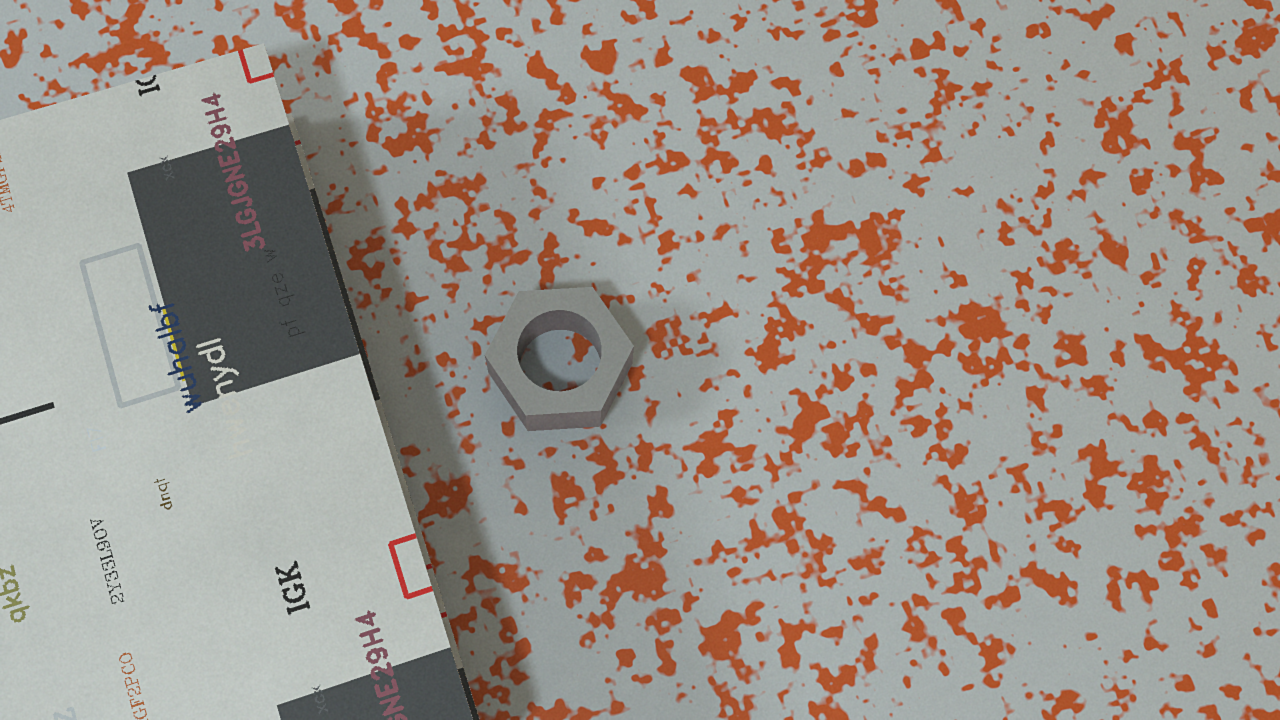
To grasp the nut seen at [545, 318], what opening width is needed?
0.029 metres
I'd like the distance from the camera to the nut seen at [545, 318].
0.360 metres
